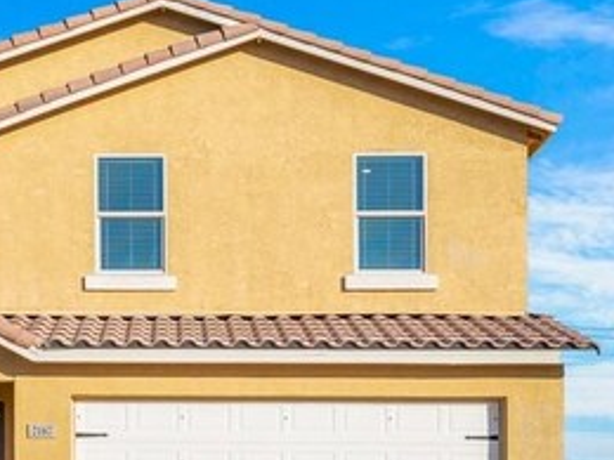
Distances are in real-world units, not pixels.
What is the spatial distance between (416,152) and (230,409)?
4583 millimetres

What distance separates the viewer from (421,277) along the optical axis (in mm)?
20886

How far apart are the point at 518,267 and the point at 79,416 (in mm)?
6438

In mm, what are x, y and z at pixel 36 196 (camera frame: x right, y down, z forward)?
(-3753, -469, 20645)

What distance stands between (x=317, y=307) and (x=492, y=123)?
356 centimetres

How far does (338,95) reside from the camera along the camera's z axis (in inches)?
835

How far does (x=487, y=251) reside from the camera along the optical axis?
2109 centimetres

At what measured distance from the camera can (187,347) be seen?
62.2 ft

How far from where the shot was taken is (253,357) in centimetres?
1910

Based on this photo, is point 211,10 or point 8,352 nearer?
point 8,352

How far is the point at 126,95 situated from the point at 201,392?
4500 mm

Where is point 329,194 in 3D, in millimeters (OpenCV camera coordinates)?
(303, -487, 20912)

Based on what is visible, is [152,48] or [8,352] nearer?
[8,352]

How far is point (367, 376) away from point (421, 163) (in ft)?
11.2

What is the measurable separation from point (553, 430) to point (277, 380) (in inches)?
142

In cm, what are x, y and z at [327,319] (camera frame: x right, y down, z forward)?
(27, 122, 2052)

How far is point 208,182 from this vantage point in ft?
68.4

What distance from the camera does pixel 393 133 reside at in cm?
2119

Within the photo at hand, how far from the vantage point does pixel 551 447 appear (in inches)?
767

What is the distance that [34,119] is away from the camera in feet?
67.9
